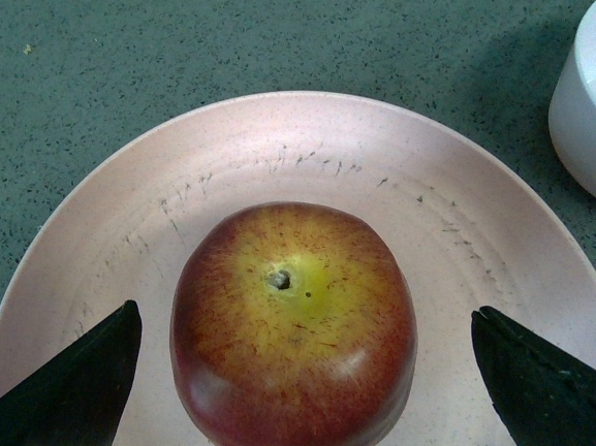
In an unaltered print of this photo, which half, right or left, should you tell a friend to check for the part of the bowl seen at (x=571, y=115)? Format: JSON
Answer: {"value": "right"}
Which side of the image centre has room free of the plate seen at (x=475, y=241), left or right? Format: JSON
Answer: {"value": "left"}
For someone standing behind the camera and looking the same way, is the plate seen at (x=475, y=241) to their right or left? Format: JSON
Answer: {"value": "right"}
